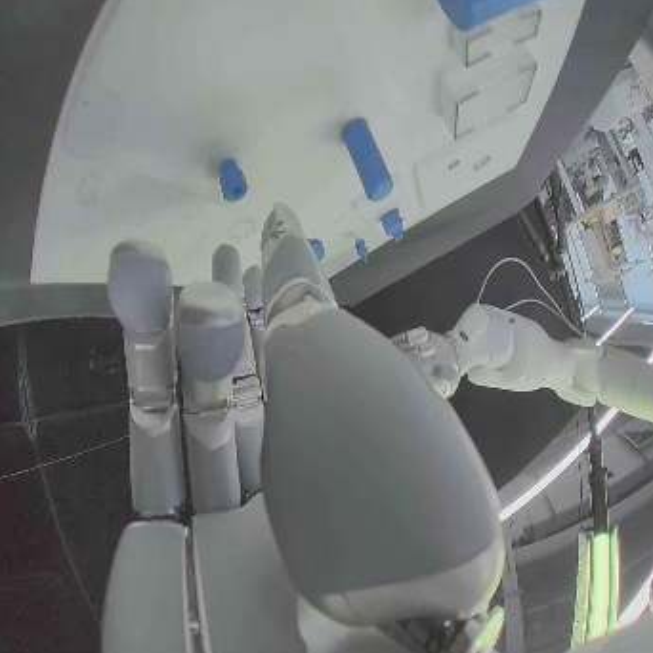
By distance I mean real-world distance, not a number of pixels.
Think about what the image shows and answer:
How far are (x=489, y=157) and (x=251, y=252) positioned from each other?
28.0cm

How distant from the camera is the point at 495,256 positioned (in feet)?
2.205

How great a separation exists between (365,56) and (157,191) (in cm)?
13.0

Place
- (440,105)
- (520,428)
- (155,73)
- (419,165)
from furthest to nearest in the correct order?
1. (520,428)
2. (419,165)
3. (440,105)
4. (155,73)

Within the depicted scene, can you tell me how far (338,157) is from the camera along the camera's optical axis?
0.169 meters

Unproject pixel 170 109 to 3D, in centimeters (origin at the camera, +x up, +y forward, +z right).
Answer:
(7.7, 8.7, -6.9)

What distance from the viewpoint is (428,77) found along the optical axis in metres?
0.125

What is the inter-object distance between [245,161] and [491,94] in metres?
0.166

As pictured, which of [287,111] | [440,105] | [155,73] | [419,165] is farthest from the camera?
[419,165]

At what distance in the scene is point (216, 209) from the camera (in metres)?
0.167

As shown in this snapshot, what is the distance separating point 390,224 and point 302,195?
0.392 feet

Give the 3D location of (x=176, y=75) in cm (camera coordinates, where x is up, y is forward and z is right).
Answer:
(8.2, 7.6, -6.1)

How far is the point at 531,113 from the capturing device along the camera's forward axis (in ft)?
0.601

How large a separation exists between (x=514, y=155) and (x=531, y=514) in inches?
121.73

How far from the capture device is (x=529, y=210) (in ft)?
2.131

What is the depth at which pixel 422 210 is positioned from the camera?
12.81 inches

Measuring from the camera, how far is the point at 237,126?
11.3 centimetres

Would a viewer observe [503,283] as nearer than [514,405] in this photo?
Yes

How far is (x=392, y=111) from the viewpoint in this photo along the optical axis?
0.477ft

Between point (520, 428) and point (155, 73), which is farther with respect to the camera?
point (520, 428)

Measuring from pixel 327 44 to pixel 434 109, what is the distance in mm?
102

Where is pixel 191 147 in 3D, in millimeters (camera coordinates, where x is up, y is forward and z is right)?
(73, 110, -69)

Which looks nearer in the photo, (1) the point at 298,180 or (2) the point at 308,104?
(2) the point at 308,104
